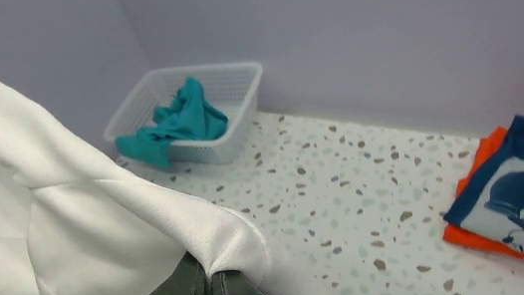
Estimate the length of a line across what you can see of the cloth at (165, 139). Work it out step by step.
Real size ≈ 19.0 cm
Edges: (142, 160), (207, 104)
Apparent size = √((207 − 142)² + (160 − 104)²) = 86 px
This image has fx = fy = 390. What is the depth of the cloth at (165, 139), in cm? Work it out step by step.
Depth = focal length × real size / apparent size = 390 × 19.0 / 86 = 86.2 cm
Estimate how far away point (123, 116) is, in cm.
98.0
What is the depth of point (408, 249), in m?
0.621
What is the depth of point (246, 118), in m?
0.858
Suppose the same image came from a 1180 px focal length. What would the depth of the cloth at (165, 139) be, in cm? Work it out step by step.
Depth = focal length × real size / apparent size = 1180 × 19.0 / 86 = 260.7 cm
